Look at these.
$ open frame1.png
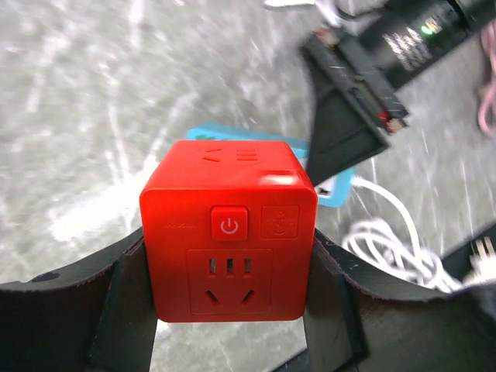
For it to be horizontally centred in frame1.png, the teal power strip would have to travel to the left.
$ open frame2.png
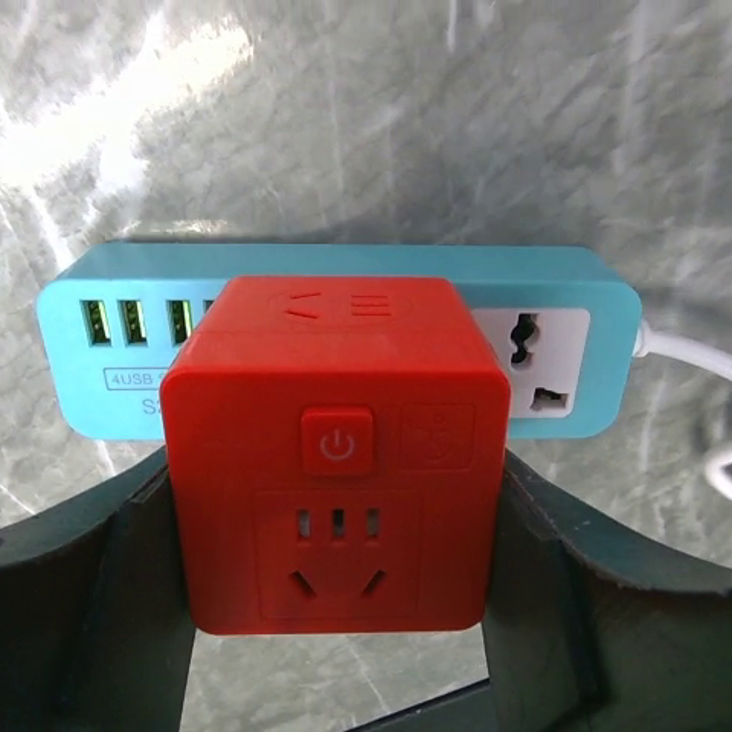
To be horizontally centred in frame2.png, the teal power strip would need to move right.
